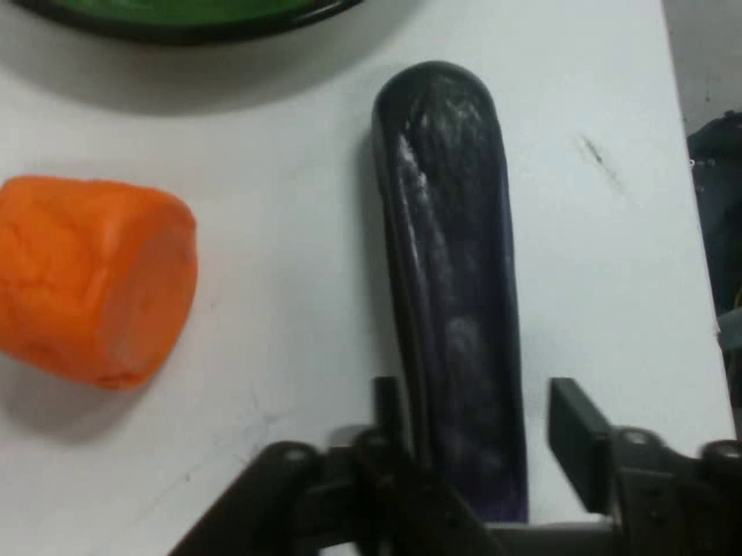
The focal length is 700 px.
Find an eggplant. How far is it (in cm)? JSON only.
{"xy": [453, 255], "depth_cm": 21.3}
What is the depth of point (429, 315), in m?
0.209
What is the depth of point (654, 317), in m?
0.240
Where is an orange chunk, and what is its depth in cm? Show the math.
Pixel: (93, 279)
Endpoints: (99, 181), (99, 387)
Span in the image = 387 - 181 = 206 px
True span ≈ 5.7 cm
Distance from the camera = focal length × true span / span in the image = 700 × 5.7 / 206 = 19.4 cm
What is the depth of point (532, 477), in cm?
23.0
